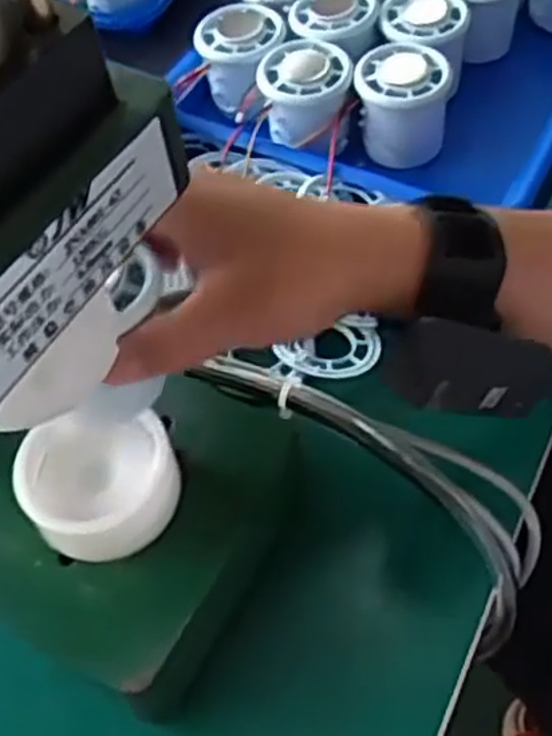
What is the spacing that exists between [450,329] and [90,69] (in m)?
0.177

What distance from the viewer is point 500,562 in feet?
1.301

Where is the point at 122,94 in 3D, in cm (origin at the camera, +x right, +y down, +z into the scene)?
(-3.9, -7.0, 22.2)

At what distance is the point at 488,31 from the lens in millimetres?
572

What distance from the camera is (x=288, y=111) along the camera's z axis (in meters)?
0.515

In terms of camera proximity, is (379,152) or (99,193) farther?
(379,152)

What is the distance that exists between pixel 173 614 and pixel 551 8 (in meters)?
0.468

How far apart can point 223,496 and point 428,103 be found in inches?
10.40

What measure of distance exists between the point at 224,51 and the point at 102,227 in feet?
1.148

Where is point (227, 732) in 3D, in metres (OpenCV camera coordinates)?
(-0.022, 0.166, 0.428)

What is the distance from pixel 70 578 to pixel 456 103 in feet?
1.328

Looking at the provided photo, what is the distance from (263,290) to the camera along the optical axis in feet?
1.033

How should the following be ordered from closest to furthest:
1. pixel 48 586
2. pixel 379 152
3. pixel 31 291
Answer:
1. pixel 31 291
2. pixel 48 586
3. pixel 379 152

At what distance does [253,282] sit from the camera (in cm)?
31.3

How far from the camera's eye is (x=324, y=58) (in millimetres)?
518

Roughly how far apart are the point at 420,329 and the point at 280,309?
0.176 ft

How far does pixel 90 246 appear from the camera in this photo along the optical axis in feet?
0.719

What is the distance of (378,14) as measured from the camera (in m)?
0.538

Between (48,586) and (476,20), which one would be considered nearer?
(48,586)

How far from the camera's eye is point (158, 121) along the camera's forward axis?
0.222 metres

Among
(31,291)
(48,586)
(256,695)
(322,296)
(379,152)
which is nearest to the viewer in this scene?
(31,291)

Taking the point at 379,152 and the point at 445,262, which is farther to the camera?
the point at 379,152

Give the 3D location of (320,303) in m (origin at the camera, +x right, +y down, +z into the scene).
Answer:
(0.017, -0.024, 0.327)
